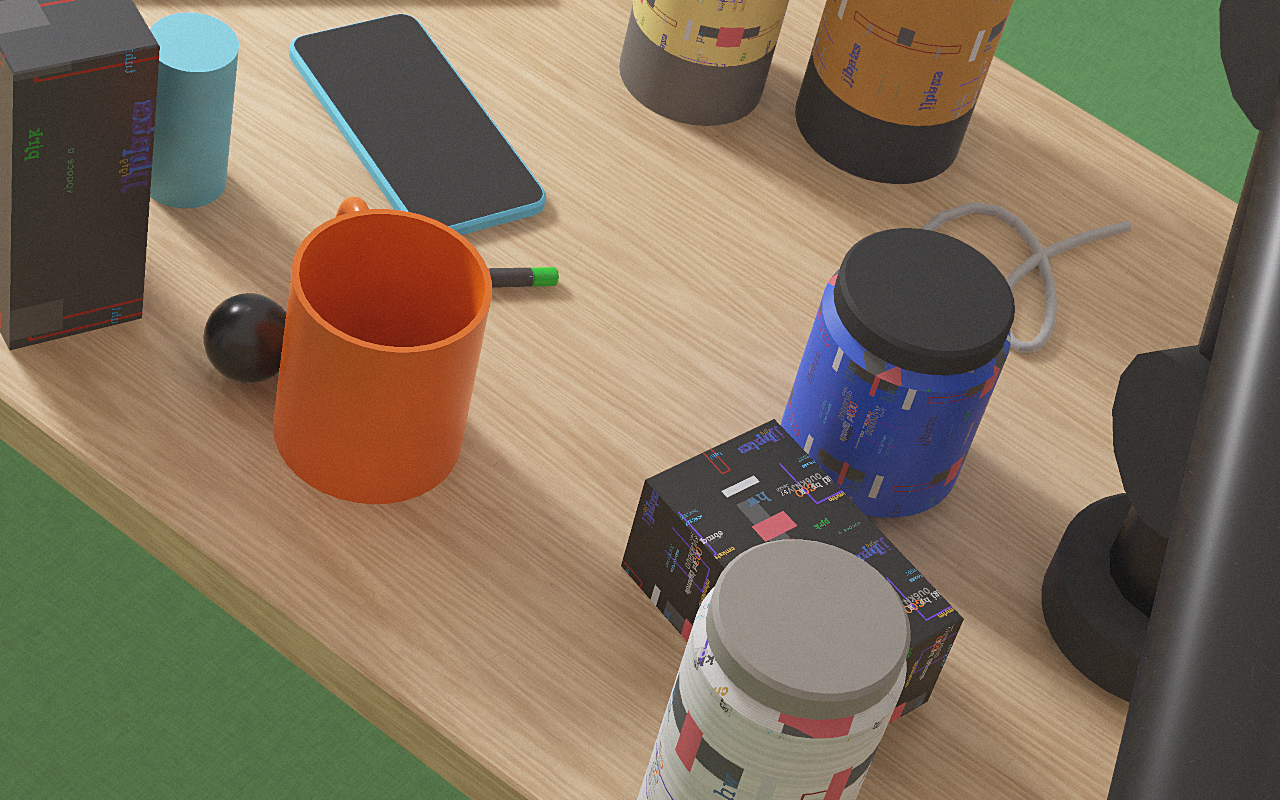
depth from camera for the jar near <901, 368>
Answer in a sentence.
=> It's 1.127 m away.
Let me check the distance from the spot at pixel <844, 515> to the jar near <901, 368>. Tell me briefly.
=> Looks like 0.068 m.
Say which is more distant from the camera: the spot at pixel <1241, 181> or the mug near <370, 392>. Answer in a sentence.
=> The spot at pixel <1241, 181> is more distant.
